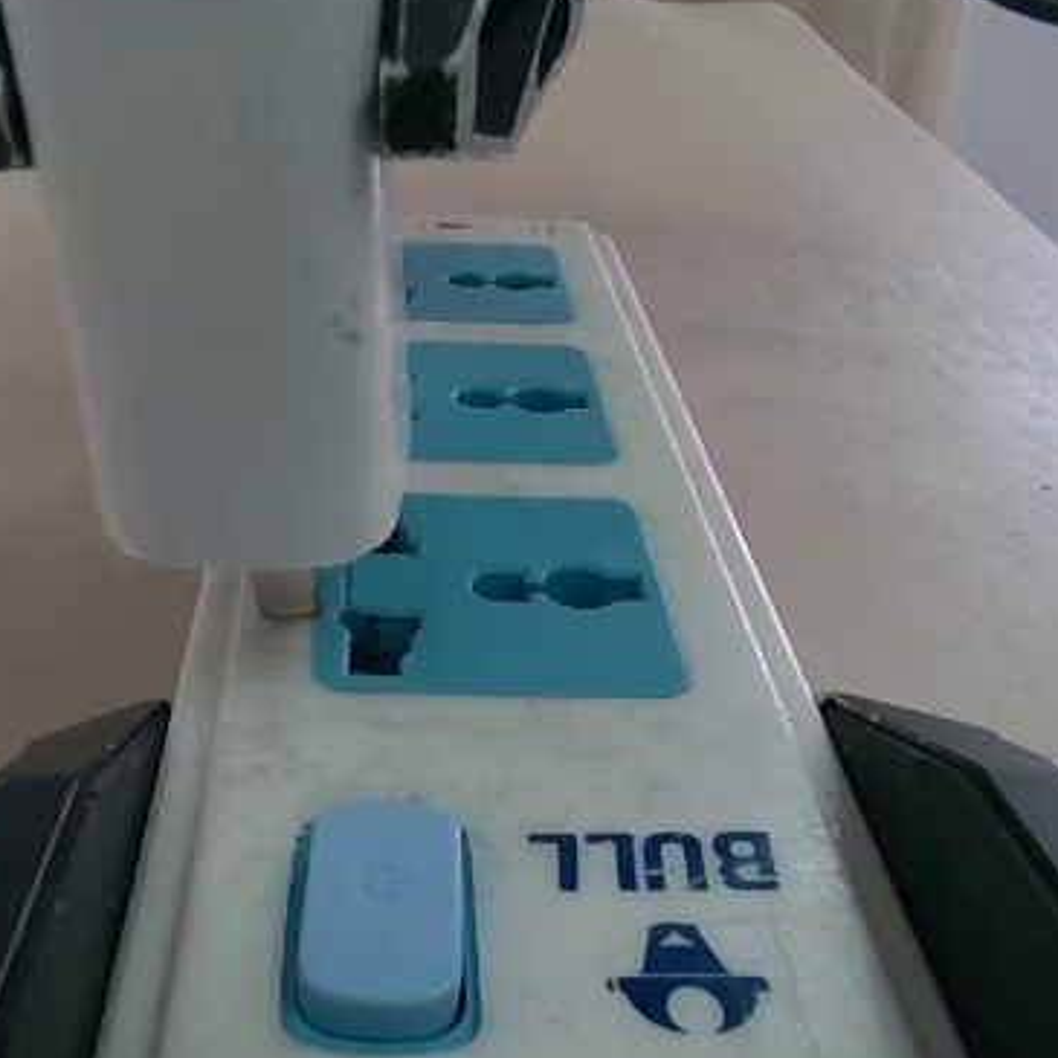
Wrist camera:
Q: Which one's nearer, the blue switch or the outlet?
A: the blue switch
Q: how wide the blue switch is? Don't use digits.
A: thirteen millimetres
Q: What's the 3D distance the blue switch to the white charger? Don't use digits.
A: forty-three millimetres
